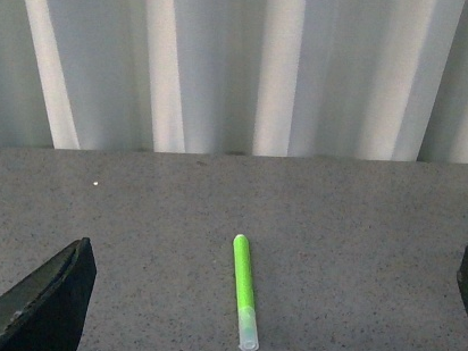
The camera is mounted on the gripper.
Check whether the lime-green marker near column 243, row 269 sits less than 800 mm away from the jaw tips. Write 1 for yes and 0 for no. 1
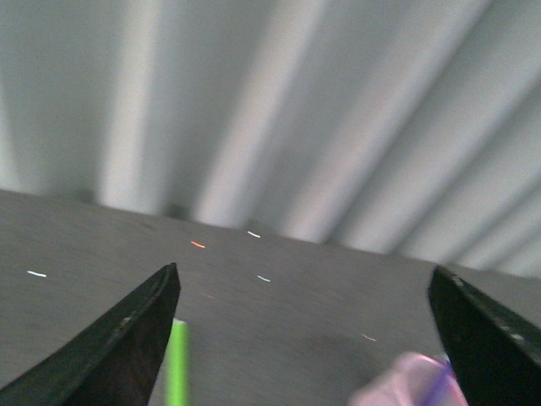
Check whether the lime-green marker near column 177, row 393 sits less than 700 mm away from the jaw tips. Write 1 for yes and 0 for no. 1
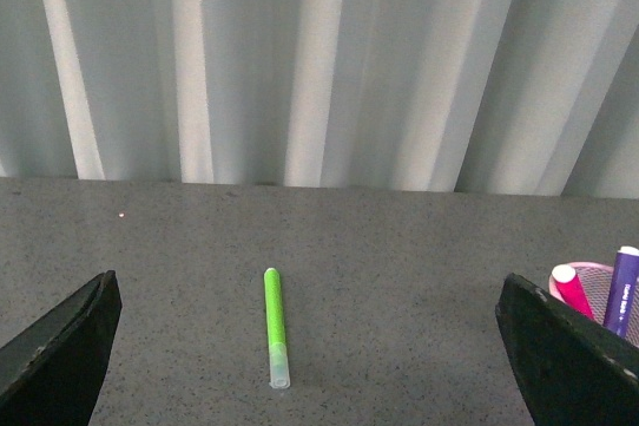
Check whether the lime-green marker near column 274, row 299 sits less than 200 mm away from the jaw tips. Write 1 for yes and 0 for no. 0
